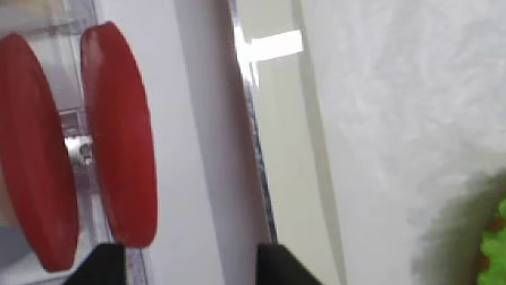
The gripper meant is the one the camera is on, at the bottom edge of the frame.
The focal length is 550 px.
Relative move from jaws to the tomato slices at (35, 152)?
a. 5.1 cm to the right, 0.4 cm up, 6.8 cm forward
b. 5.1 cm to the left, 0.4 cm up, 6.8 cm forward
b.
